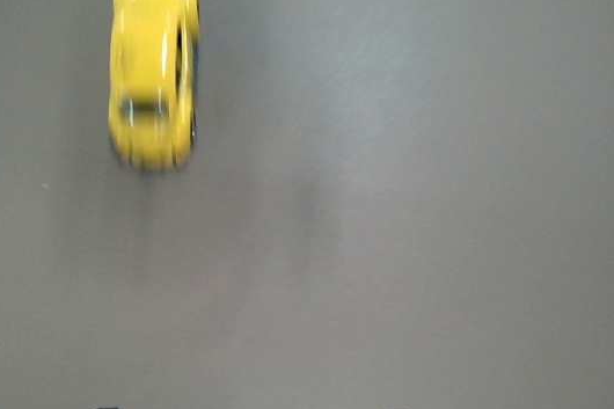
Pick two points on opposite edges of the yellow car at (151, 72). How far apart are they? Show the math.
Real size ~ 4.4 cm
Edges: (110, 72), (194, 74)
Size in the image = sqrt((194 - 110)**2 + (74 - 72)**2) = 84 px
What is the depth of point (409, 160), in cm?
27.4
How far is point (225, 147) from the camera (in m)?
0.267
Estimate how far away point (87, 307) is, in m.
0.257
